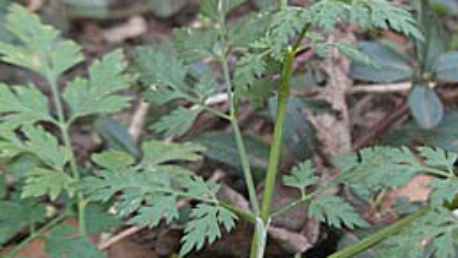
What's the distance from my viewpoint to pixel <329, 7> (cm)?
41.7

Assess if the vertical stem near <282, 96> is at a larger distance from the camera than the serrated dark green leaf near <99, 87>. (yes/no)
no

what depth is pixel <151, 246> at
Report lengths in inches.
21.6

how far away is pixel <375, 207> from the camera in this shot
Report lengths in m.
0.540

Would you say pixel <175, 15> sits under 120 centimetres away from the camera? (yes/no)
yes

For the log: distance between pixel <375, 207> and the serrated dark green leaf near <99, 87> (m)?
0.107

